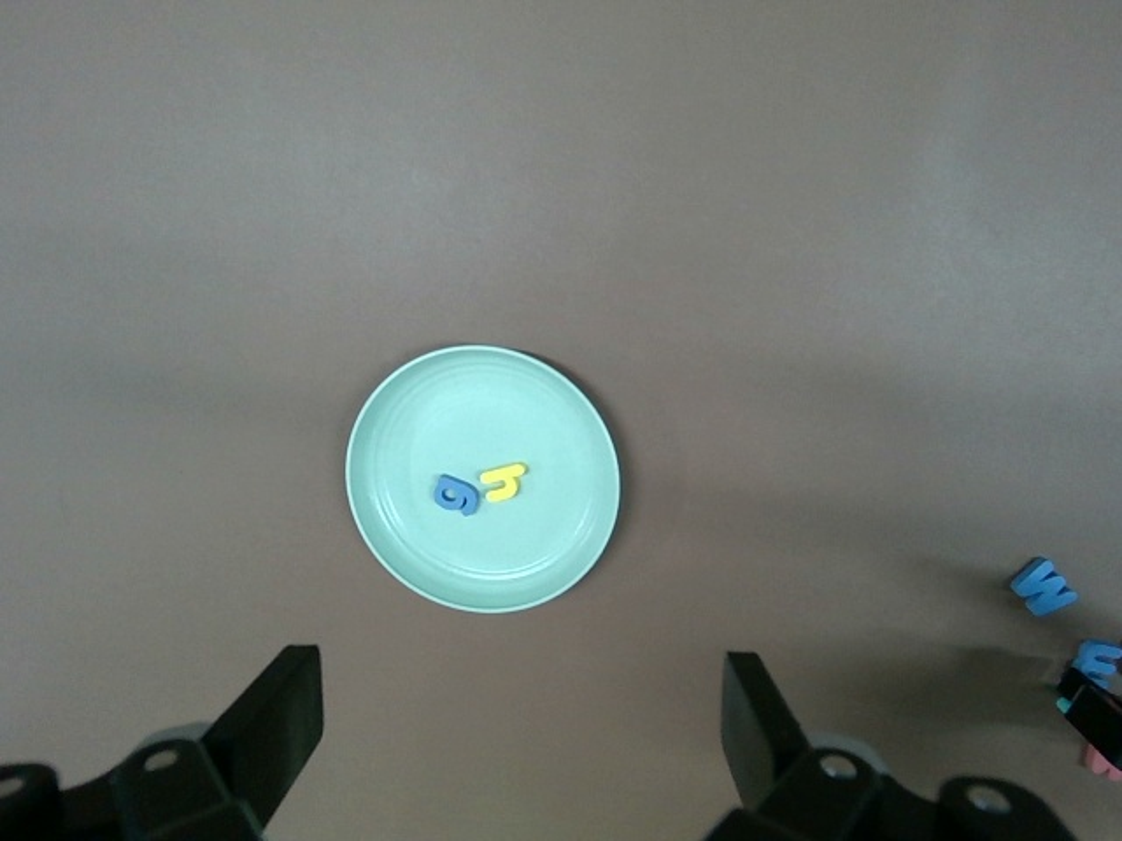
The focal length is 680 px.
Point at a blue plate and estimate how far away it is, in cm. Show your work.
Location: (468, 410)
Edge pixels: (384, 381), (580, 577)
Size in pixels = √((580 − 384)² + (577 − 381)²) = 277 px
Real size ≈ 19.9 cm
Depth = focal length × real size ÷ size in pixels = 680 × 19.9 ÷ 277 = 48.9 cm
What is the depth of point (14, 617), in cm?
57.8
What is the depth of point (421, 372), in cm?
48.3
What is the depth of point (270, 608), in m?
0.555
